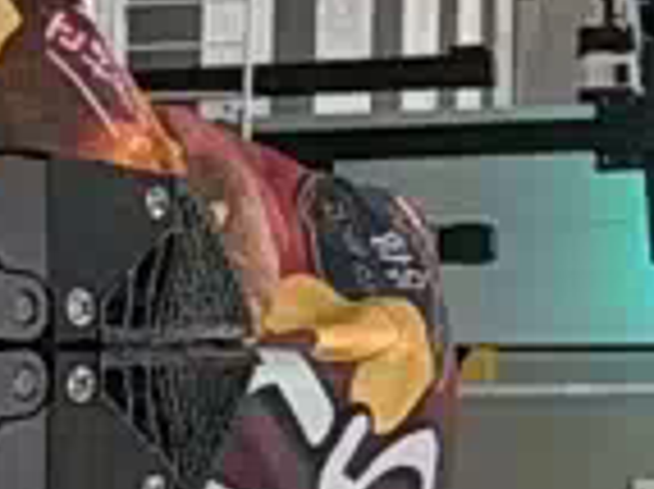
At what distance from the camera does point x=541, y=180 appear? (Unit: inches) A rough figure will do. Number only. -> 89
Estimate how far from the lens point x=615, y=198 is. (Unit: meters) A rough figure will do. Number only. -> 2.18
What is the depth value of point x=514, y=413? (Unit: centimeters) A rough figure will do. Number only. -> 216
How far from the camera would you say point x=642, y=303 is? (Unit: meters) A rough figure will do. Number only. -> 2.11
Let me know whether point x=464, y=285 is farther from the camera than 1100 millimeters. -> Yes
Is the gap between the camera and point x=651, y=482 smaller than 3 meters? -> Yes
